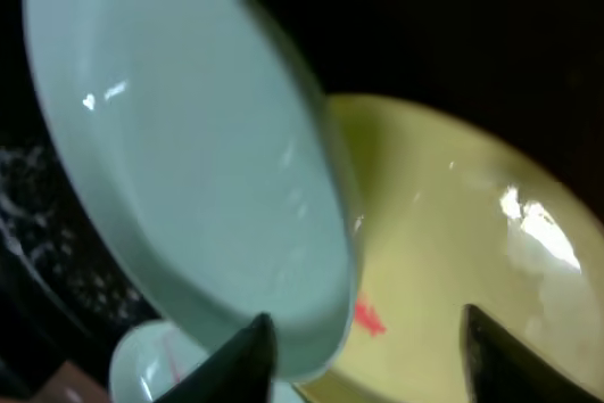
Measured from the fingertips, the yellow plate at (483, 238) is 6.8 cm away.
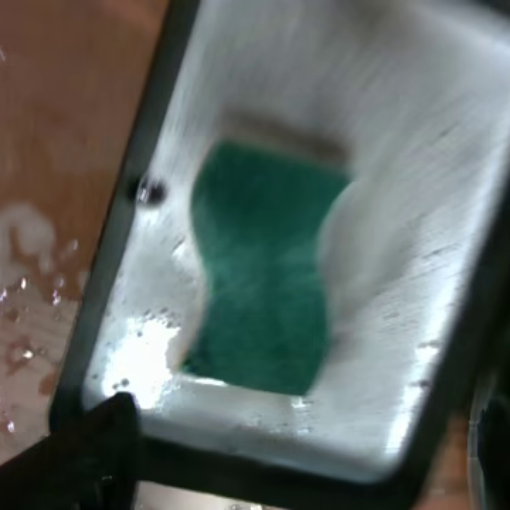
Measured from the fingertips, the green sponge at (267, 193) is 13.9 cm away.
